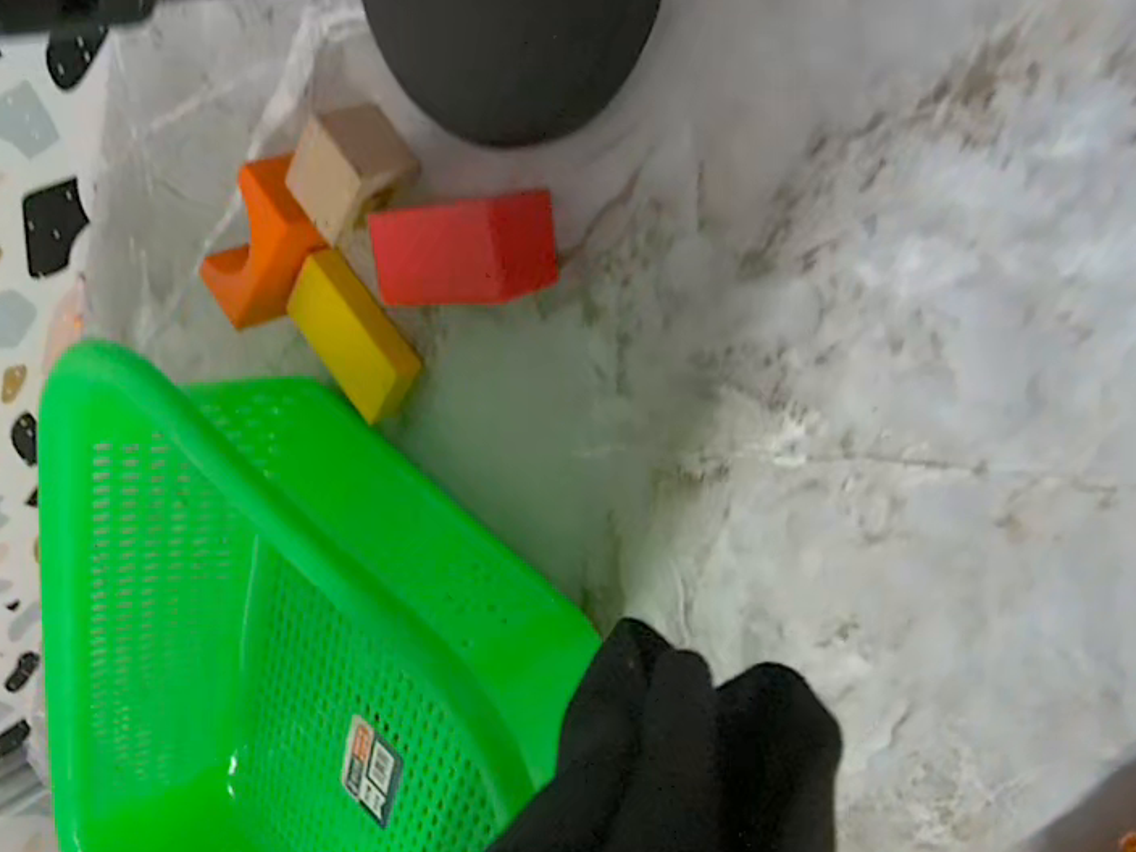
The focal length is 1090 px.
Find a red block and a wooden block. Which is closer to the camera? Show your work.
Red block: at (452, 254), depth ≈ 34.3 cm
Wooden block: at (333, 307), depth ≈ 41.6 cm
Comparison: 34.3 < 41.6
Closer to the camera: red block
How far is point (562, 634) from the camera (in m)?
0.374
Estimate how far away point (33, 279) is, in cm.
57.9
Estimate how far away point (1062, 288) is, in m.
0.255
